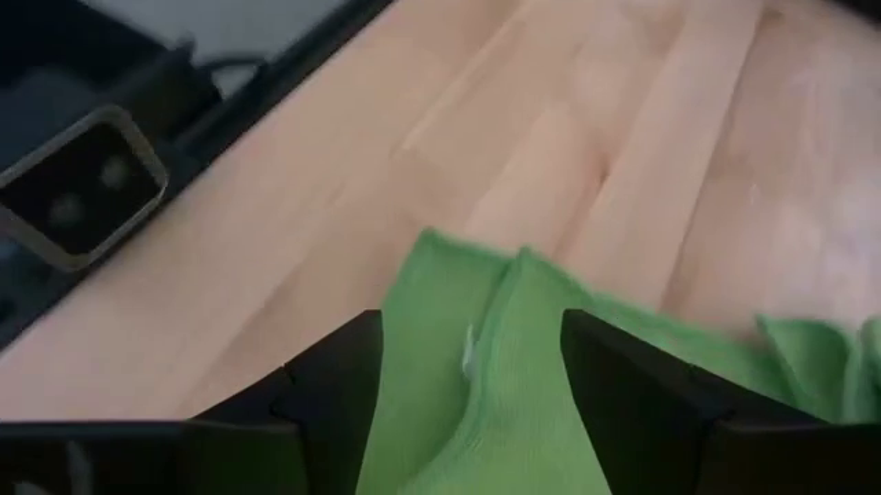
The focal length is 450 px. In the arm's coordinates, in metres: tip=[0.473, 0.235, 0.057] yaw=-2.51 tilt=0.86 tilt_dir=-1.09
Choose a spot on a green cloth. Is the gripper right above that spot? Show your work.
Green cloth: pixel (478, 432)
Going straight down, the gripper lands at: (435, 381)
Gap right in the picture ≈ 0.016 m
Gap up in the picture ≈ -0.018 m
Picture right, in the arm's axes = (cos(yaw), sin(yaw)) = (cos(-2.51), sin(-2.51)) = (-0.807, -0.590)
Picture up, in the arm's axes = (-sin(yaw), cos(yaw)) = (0.590, -0.807)
Move = gap right × picture right + gap up × picture up = 0.016 × (-0.807, -0.590) + (-0.018) × (0.590, -0.807) = (-0.024, 0.005) m
Target = tip + move = (0.473, 0.235) + (-0.024, 0.005) = (0.449, 0.240) m
Distance to move = √((-0.024)² + 0.005²) = 0.025 m
Lined up (within 0.02 m)? 0.025 ≥ 0.02, so no
